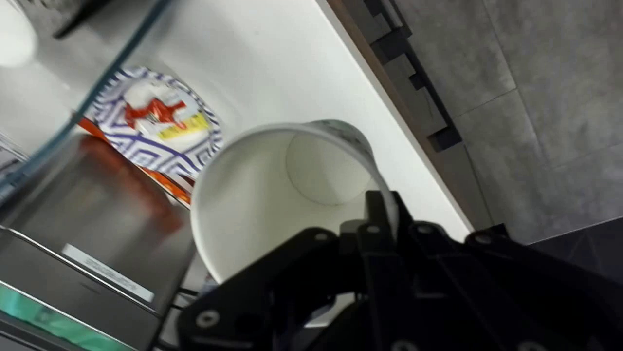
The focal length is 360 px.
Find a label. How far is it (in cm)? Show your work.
Pixel: (72, 251)
Edge pixels: (64, 247), (152, 299)
Apparent span = sqrt((152 - 64)**2 + (299 - 247)**2) = 102 px
Real span ~ 12.2 cm
Distance = focal length * real span / apparent span = 360 * 12.2 / 102 = 43.1 cm
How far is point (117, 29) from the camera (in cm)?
37.9
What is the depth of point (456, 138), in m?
0.572
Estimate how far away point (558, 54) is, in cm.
118.2
